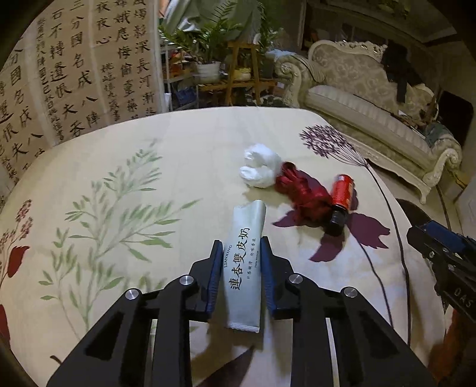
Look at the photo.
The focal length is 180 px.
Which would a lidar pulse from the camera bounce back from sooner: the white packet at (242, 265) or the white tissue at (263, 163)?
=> The white packet
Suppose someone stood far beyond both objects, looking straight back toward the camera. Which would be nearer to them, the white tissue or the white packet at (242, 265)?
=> The white tissue
